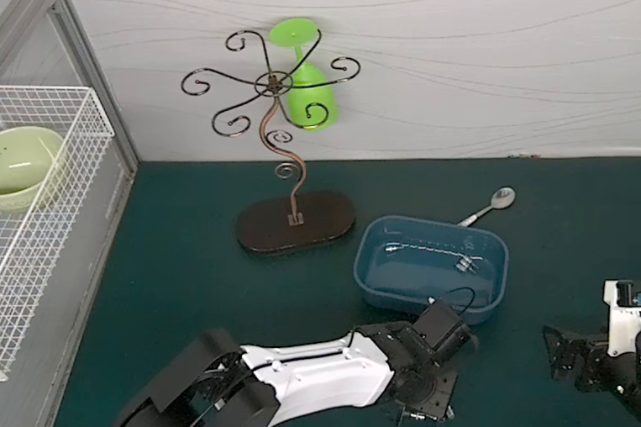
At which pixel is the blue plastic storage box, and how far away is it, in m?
(397, 260), 1.105 m
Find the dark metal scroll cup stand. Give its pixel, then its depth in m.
(272, 230), 1.093 m
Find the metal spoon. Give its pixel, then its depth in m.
(503, 197), 1.162 m
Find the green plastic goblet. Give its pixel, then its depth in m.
(311, 104), 0.846 m
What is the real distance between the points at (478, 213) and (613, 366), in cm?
46.1
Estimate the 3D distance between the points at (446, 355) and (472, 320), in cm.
26.6
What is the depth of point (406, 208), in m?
1.157
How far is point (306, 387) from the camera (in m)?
0.535
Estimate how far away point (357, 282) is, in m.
0.980
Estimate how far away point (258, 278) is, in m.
1.085
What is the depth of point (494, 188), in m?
1.185
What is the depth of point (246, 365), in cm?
51.1
